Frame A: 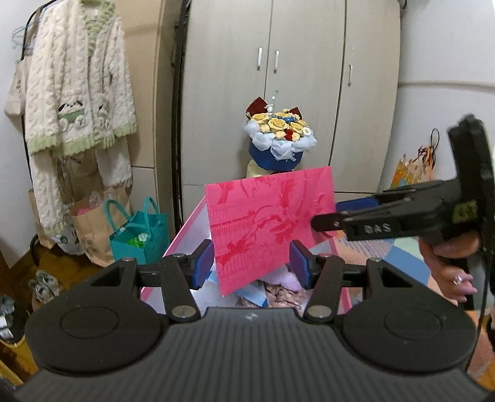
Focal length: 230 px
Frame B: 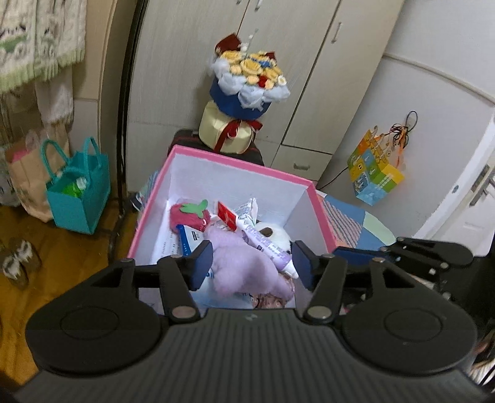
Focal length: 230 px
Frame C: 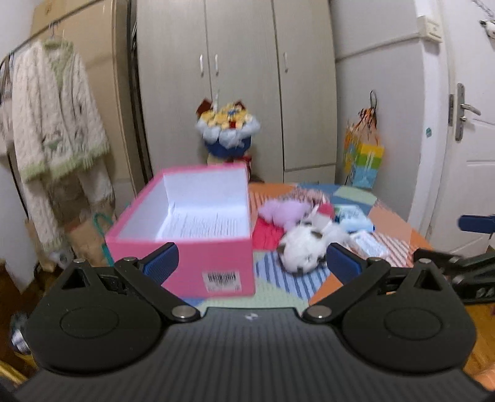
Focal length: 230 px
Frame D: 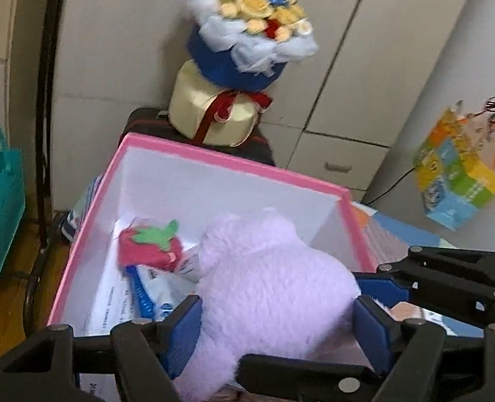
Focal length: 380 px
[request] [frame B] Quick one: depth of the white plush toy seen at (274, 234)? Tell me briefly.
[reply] 28 cm from the camera.
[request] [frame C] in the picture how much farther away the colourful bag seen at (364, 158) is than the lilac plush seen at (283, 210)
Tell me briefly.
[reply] 39 cm behind.
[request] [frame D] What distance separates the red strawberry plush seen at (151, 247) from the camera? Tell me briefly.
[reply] Estimated at 30 cm.
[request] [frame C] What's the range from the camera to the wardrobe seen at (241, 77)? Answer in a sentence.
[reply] The depth is 104 cm.
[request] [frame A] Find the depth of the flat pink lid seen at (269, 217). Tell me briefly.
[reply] 20 cm, roughly.
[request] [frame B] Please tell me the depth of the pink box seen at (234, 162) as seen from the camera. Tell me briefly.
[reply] Estimated at 31 cm.
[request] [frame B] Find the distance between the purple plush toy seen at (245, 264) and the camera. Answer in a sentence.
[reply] I'd say 20 cm.
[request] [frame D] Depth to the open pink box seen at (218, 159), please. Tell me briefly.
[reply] 32 cm.
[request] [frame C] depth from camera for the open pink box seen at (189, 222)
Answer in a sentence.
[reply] Its depth is about 51 cm.
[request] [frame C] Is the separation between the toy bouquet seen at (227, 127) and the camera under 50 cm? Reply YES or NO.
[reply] NO
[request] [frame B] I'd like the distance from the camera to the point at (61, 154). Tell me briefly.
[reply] Maybe 69 cm.
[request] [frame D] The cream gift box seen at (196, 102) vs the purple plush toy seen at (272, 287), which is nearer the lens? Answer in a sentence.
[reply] That's the purple plush toy.
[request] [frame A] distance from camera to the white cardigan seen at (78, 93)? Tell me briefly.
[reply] 59 cm, roughly.
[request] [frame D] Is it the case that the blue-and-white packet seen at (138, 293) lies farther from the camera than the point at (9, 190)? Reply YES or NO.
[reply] NO
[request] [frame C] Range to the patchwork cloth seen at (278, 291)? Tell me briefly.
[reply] 32 cm or so.
